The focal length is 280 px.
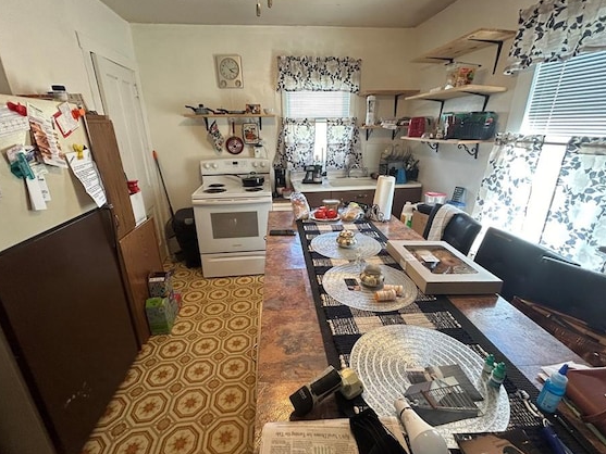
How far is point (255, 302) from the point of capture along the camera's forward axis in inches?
99.9

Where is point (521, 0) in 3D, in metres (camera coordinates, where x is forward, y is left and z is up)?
(1.88, -1.42, 1.47)

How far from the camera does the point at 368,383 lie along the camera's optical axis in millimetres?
700

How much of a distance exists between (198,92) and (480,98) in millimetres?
2693

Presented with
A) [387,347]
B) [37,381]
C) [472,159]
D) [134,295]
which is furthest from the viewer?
[472,159]

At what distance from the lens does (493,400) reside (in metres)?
0.66

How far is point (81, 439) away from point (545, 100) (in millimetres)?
3176

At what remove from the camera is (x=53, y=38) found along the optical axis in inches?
67.2

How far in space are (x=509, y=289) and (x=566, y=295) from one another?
0.28m

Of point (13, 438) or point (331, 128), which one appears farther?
point (331, 128)

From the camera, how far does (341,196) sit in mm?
2959

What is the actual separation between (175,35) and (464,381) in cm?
362

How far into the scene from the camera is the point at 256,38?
2990 millimetres

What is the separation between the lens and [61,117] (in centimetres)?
128

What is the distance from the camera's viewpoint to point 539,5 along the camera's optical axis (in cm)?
168

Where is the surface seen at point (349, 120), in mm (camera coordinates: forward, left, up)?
(3323, -543, 1252)

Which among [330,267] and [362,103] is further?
[362,103]

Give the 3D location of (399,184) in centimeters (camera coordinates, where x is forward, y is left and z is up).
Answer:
(319, -108, 48)

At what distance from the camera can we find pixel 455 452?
56cm

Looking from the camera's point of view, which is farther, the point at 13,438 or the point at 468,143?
the point at 468,143

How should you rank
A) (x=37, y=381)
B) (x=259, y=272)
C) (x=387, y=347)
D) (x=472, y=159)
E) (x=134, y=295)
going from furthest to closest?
(x=259, y=272) → (x=472, y=159) → (x=134, y=295) → (x=37, y=381) → (x=387, y=347)

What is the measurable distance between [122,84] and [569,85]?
132 inches

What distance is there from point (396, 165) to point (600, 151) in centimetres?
192
